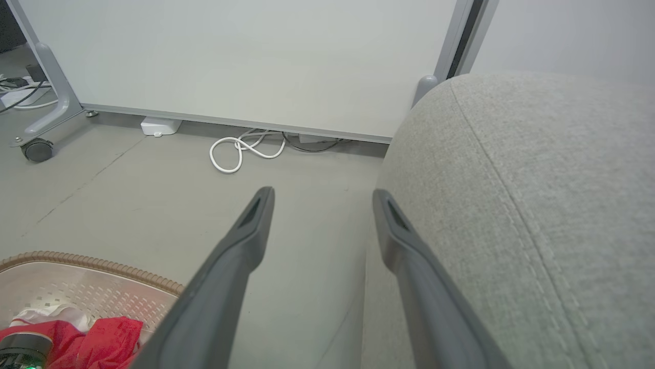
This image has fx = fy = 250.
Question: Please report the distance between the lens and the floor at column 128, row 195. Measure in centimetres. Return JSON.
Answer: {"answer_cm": 55.3}

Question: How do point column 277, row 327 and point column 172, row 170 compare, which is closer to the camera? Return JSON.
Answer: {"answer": "point column 277, row 327"}

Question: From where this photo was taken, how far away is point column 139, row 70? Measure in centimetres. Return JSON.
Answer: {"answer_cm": 60.6}

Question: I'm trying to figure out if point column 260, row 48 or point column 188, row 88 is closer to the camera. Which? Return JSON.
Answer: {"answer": "point column 260, row 48"}

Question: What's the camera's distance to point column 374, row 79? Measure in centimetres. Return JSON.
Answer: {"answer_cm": 54.9}

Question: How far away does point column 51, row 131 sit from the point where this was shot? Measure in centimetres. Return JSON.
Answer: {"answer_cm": 71.1}

